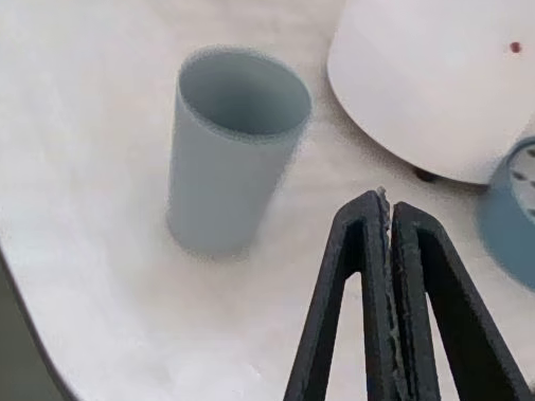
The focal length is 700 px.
Sanity check: how long is the grey-green cup really, in millimeters?
=> 129 millimeters
Judging by the image, how wide do you think the grey-green cup is, in millimeters?
=> 69 millimeters
